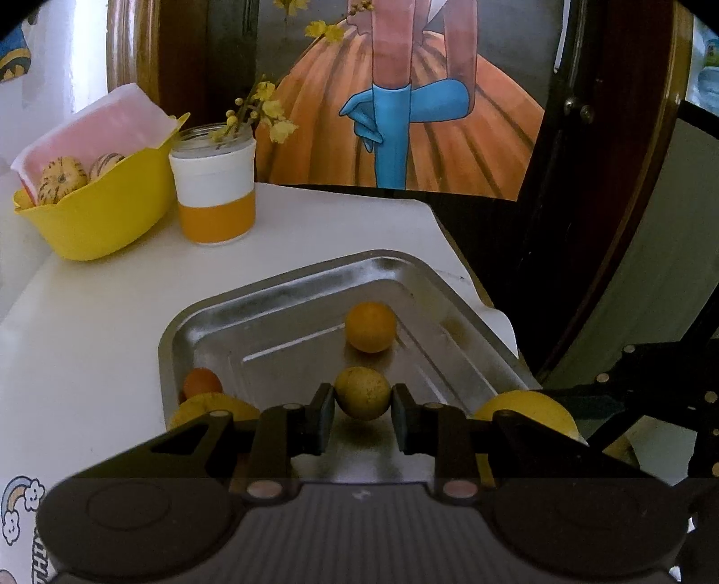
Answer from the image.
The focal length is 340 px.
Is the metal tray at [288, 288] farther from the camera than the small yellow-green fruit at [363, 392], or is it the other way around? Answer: The metal tray
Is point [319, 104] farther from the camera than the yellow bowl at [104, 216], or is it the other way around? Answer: Point [319, 104]
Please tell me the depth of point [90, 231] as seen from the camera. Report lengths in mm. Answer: About 219 mm
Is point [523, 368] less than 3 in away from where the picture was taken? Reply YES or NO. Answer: NO
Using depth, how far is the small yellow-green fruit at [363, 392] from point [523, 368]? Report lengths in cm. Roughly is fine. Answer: About 11 cm
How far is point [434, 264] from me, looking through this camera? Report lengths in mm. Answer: About 308 mm
